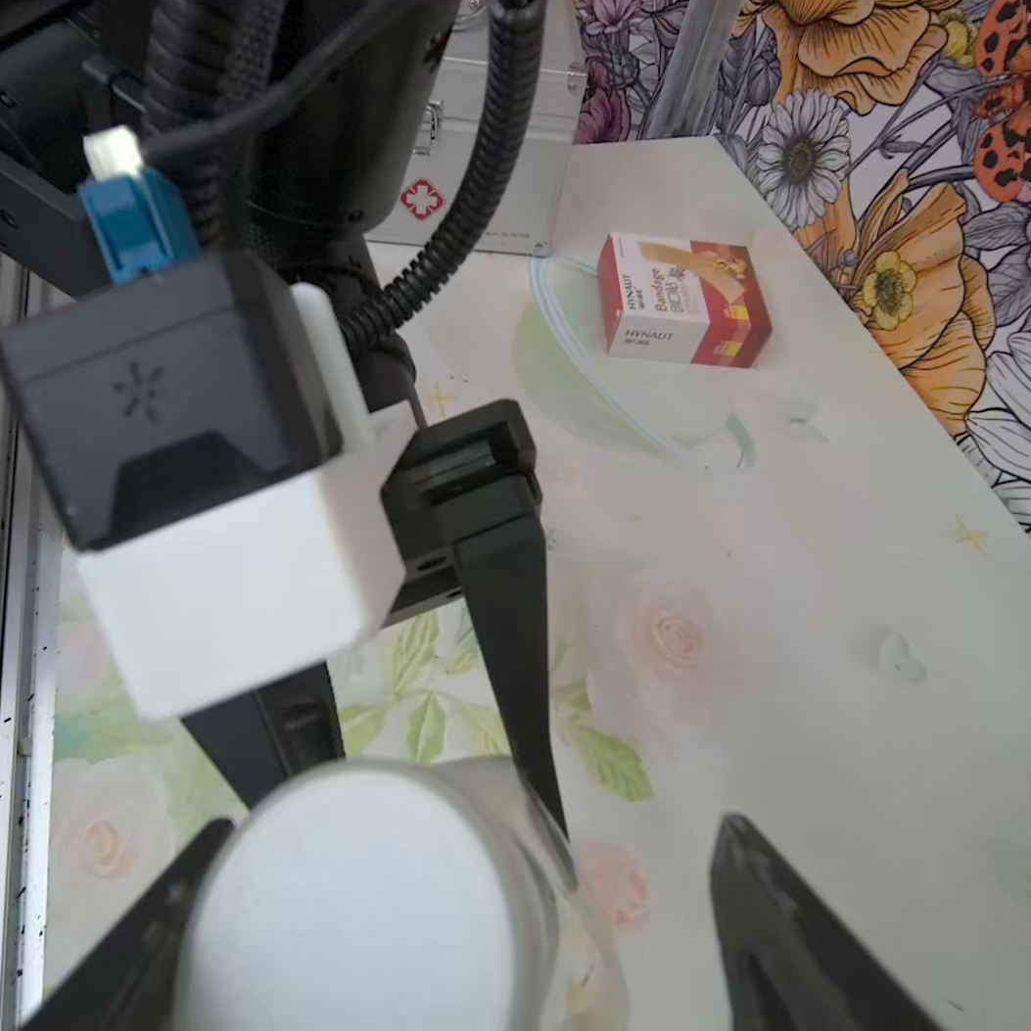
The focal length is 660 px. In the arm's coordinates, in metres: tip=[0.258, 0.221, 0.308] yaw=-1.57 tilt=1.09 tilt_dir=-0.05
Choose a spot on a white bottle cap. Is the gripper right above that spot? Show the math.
White bottle cap: pixel (357, 905)
Spot straight below the gripper: (480, 845)
Gap right in the picture: about -0.016 m
Gap up in the picture: about -0.008 m
Picture right, in the arm's axes = (cos(yaw), sin(yaw)) = (cos(-1.57), sin(-1.57)) = (0.001, -1.000)
Picture up, in the arm's axes = (-sin(yaw), cos(yaw)) = (1.000, 0.001)
Move = gap right * picture right + gap up * picture up = -0.016 * (0.001, -1.000) + (-0.008) * (1.000, 0.001) = (-0.008, 0.016) m
New position = tip + move = (0.258, 0.221) + (-0.008, 0.016) = (0.250, 0.237) m
Length of the move = sqrt((-0.008)^2 + 0.016^2) = 0.018 m
Lined up (within 0.02 m)? 0.018 < 0.02, so yes
